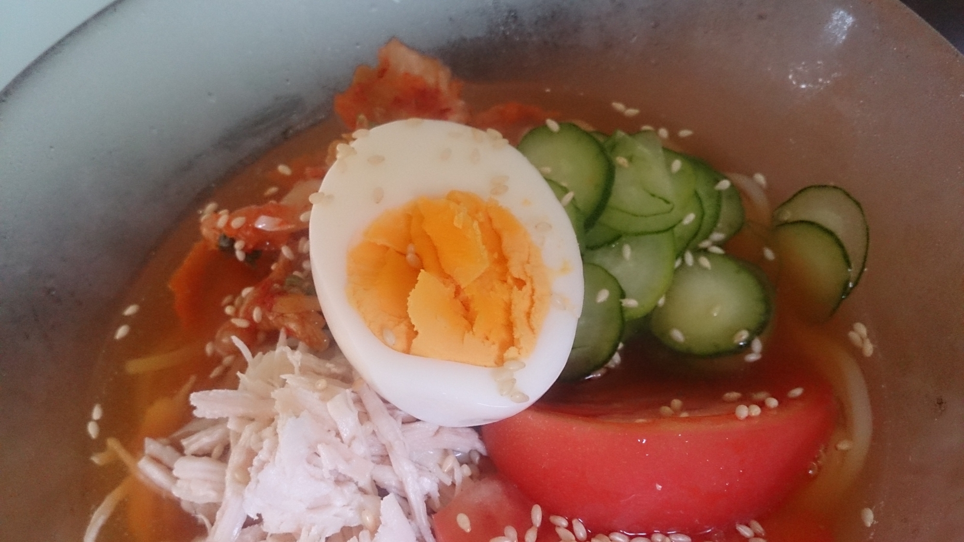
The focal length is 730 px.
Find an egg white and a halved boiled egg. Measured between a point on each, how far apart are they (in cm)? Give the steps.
Egg white: pixel (434, 174), depth ≈ 12.6 cm
Halved boiled egg: pixel (445, 269), depth ≈ 11.4 cm
Difference across the image ≈ 1.6 cm
Depth difference = 12.6 − 11.4 = 1.2 cm
Straight-line distance = √(difference across the image² + depth difference²) = √(1.6² + 1.2²) = 2.0 cm
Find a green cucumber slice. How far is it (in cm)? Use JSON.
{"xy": [712, 306], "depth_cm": 14.4}
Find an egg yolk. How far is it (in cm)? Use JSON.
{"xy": [451, 279], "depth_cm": 11.5}
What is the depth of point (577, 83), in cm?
17.8
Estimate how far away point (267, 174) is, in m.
0.17
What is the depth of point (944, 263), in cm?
13.6
